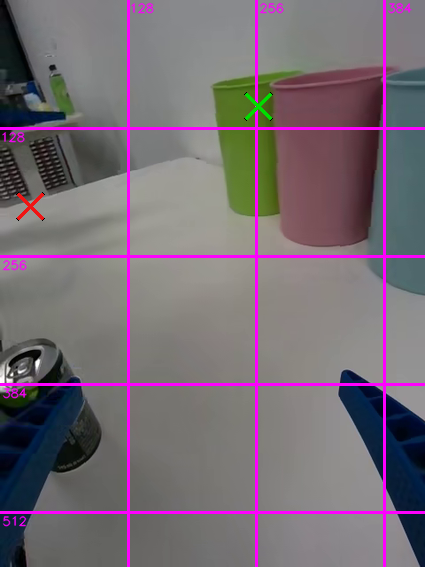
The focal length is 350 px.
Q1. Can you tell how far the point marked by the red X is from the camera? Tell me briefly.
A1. Close to 90.6cm.

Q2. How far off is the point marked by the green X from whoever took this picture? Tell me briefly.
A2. Somewhere near 54.9cm.

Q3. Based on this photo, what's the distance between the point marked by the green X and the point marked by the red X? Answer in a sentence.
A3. They're about 65.7cm apart.

